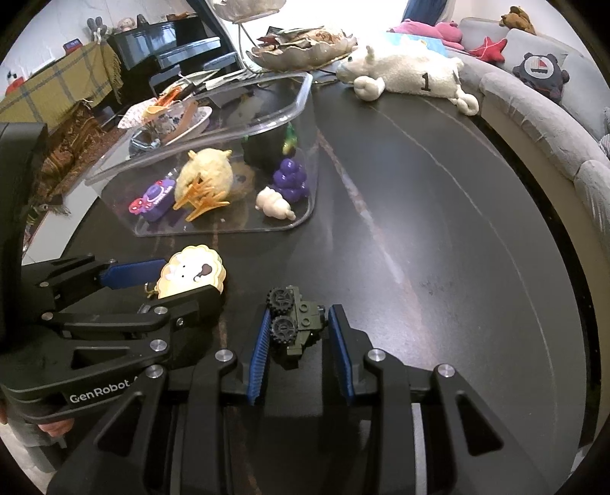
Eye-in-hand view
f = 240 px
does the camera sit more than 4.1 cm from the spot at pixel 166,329 Yes
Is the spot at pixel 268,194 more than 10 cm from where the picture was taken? Yes
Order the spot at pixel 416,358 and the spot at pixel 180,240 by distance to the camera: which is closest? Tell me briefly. Pretty sure it's the spot at pixel 416,358.
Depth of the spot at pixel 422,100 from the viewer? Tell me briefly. 33.5 cm from the camera.
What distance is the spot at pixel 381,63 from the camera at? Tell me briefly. Close to 32.3 cm.
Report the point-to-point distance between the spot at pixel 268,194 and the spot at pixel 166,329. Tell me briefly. About 13.3 cm.
